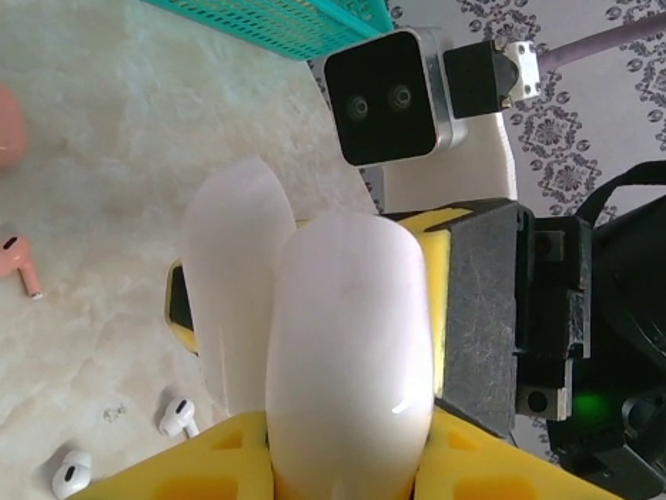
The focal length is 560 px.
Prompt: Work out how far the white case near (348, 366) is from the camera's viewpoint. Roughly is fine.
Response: 7 centimetres.

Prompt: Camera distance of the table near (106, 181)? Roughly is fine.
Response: 34 centimetres.

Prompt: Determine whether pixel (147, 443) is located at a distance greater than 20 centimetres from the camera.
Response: Yes.

